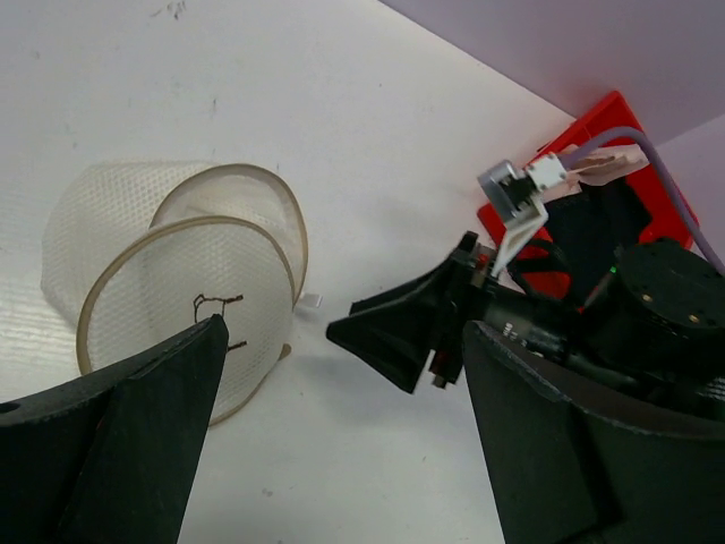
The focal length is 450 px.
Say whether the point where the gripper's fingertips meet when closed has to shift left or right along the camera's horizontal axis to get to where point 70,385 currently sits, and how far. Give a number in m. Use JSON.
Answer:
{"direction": "left", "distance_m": 0.053}

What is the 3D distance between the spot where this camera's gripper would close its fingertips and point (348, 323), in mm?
175

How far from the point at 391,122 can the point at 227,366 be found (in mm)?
367

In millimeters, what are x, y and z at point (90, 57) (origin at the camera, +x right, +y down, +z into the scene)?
(-235, -189, 381)

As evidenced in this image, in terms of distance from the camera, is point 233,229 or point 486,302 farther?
point 233,229

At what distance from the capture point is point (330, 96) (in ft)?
1.68

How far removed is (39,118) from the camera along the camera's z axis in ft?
1.14

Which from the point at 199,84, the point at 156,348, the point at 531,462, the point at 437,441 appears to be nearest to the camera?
the point at 531,462

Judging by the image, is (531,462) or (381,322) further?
(381,322)

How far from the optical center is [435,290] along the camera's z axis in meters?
0.29

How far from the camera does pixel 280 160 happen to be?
0.45 m

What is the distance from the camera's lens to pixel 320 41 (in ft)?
1.73

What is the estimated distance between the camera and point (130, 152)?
1.236 feet

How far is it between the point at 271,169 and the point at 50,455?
0.40 m

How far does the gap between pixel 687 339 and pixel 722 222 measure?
2.437 ft

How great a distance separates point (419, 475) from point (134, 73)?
18.37 inches

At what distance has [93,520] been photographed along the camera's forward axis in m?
0.08

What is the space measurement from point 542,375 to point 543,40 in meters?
0.72

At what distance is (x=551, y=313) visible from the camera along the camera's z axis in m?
0.29

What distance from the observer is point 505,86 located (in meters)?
0.72

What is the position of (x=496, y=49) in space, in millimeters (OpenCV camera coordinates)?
(210, -348, 679)

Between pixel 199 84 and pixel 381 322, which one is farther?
pixel 199 84

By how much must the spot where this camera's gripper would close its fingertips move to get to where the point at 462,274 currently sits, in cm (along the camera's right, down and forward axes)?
(6.8, -1.8, 12.2)

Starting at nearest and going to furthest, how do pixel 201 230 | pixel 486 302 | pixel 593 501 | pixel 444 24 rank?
pixel 593 501 < pixel 486 302 < pixel 201 230 < pixel 444 24

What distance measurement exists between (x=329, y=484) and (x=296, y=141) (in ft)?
1.11

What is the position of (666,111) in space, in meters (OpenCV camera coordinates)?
(0.561, -0.299, 0.803)

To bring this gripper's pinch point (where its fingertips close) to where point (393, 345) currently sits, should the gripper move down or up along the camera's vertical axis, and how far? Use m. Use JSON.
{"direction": "down", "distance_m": 0.031}
